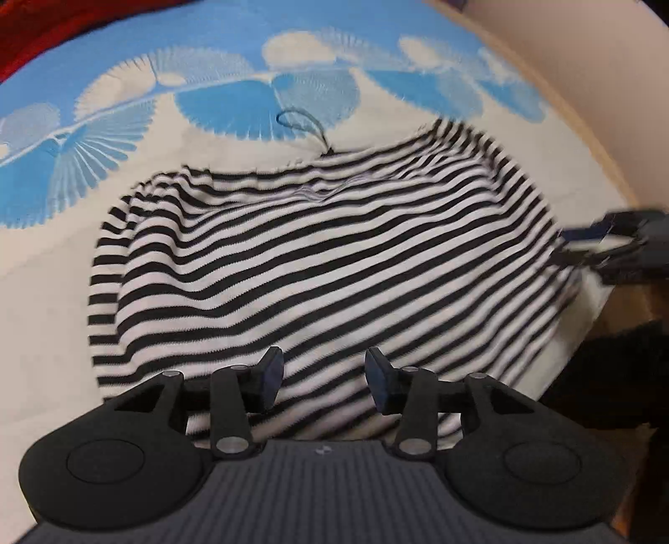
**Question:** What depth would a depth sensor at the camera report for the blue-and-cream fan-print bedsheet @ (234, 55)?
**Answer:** It's roughly 0.382m from the lens.

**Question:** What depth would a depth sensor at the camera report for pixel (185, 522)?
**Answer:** It's roughly 0.036m from the lens.

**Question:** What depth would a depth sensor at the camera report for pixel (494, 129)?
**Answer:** It's roughly 0.441m from the lens.

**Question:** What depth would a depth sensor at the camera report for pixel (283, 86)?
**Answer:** It's roughly 0.362m from the lens.

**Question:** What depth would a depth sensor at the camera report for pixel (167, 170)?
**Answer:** It's roughly 0.268m from the lens.

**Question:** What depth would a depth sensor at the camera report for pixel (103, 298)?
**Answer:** It's roughly 0.200m from the lens.

